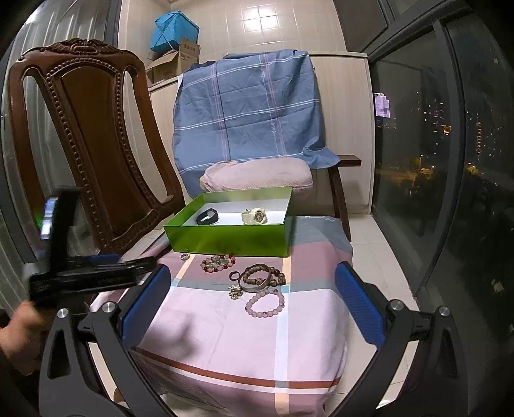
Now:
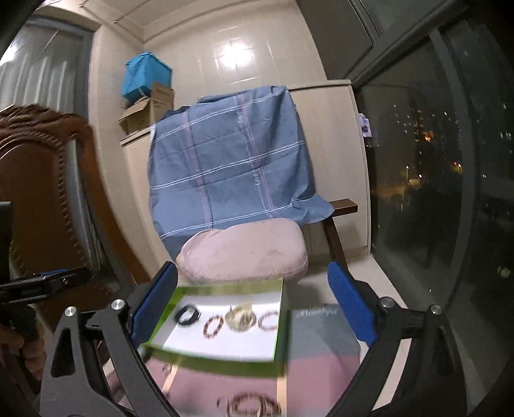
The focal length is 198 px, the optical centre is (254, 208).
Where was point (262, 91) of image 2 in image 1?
[285, 53]
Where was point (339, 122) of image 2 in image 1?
[352, 88]
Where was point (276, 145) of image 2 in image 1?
[293, 100]
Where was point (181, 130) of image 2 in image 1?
[208, 80]
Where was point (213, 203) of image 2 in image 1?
[232, 144]
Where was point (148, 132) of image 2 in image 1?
[176, 81]
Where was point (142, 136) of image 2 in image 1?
[169, 84]
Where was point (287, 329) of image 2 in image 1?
[292, 224]
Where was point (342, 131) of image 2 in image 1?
[355, 97]
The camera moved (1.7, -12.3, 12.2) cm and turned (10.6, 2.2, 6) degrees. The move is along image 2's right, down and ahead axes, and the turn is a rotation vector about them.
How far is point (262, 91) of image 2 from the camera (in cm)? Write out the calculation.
In image 1: (285, 53)
Lens distortion: too large to triangulate
Estimated depth ≈ 95.7 cm
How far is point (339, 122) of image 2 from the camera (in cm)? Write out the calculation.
In image 1: (352, 88)
Lens distortion: too large to triangulate
Estimated depth ≈ 96.5 cm
